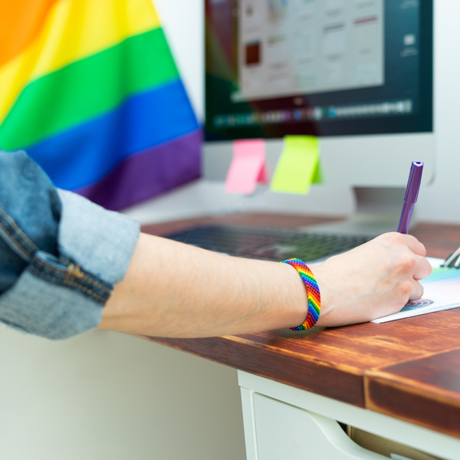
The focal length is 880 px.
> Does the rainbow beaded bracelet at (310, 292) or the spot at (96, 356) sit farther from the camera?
the spot at (96, 356)
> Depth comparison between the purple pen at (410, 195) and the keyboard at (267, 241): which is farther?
the keyboard
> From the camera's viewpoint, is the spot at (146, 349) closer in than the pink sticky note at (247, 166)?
yep
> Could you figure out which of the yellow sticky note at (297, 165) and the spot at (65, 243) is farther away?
the yellow sticky note at (297, 165)
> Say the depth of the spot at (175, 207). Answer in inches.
56.4 in
